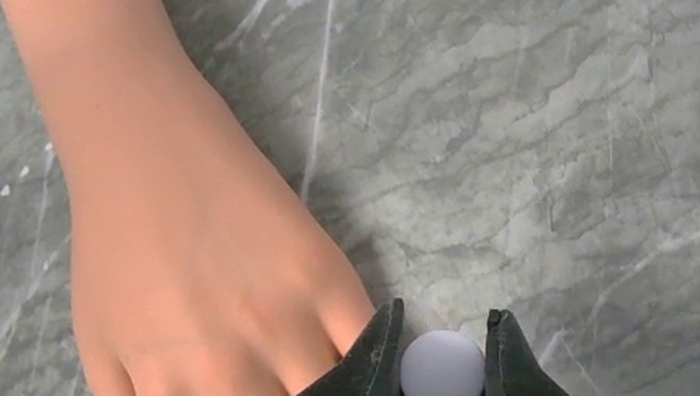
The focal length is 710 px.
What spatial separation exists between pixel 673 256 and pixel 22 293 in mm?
220

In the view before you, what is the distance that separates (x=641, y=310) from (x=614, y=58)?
0.224 ft

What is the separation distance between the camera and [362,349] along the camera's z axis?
4.60 inches

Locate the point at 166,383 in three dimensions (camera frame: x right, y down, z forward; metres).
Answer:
(-0.047, 0.049, 0.194)

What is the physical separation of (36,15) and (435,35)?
0.115 m

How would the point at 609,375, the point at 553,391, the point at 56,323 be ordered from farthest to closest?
the point at 56,323, the point at 609,375, the point at 553,391

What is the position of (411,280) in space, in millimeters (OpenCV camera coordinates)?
(18, 24, 202)

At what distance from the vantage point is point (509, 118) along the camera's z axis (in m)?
0.196

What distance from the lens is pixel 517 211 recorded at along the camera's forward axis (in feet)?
0.626

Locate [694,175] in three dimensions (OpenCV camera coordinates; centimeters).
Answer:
(8.8, -0.6, 17.0)

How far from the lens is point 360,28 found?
0.224 meters

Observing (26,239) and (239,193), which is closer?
(239,193)

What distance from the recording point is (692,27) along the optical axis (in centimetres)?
17.7

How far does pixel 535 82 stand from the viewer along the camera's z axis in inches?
7.67

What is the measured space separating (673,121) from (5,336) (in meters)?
0.234

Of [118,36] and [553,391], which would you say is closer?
[553,391]

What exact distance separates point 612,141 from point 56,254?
193 millimetres

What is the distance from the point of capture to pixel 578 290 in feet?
0.587

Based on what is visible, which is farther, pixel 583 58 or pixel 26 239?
pixel 26 239

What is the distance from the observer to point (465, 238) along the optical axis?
196 mm

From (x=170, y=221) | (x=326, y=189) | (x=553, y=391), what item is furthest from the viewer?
(x=326, y=189)

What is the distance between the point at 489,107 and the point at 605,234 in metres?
0.050

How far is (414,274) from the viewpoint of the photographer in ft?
0.662
